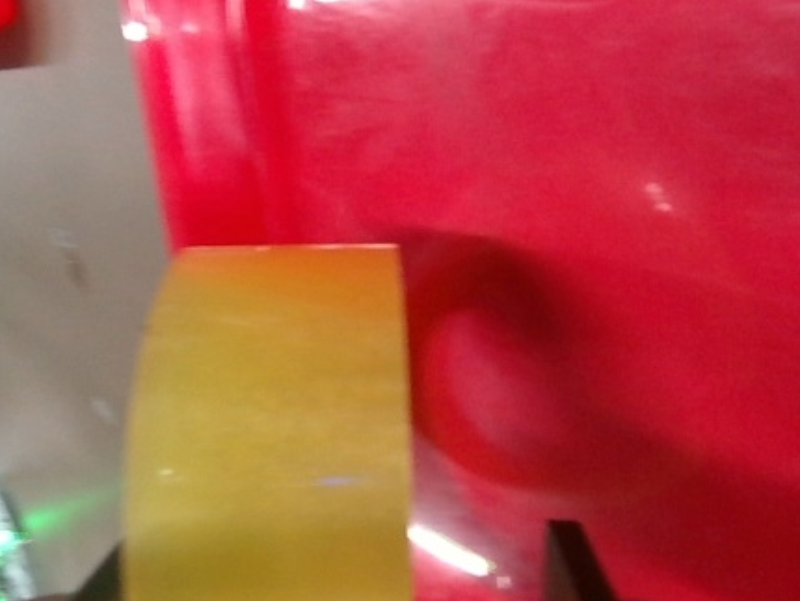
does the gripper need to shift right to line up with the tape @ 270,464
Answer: No
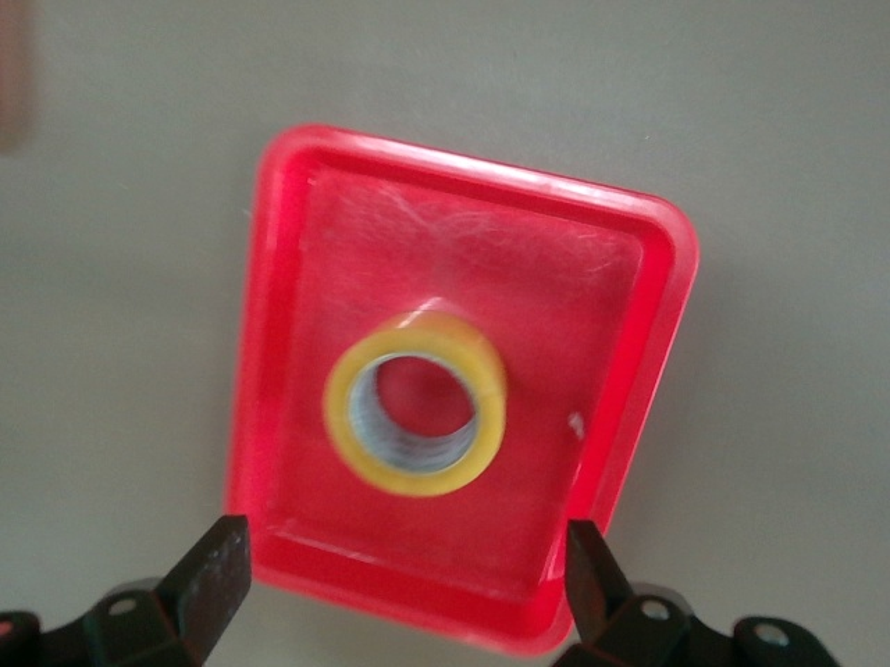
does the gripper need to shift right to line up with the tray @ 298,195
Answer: No
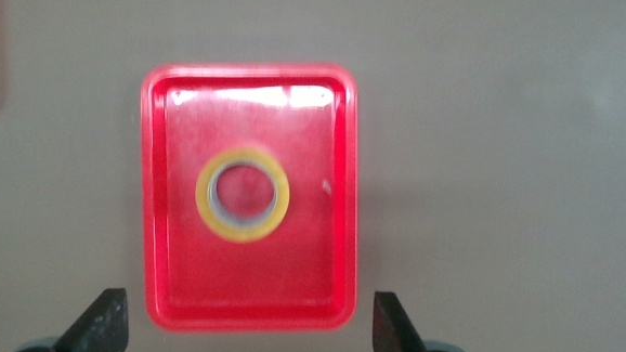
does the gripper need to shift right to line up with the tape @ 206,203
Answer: No
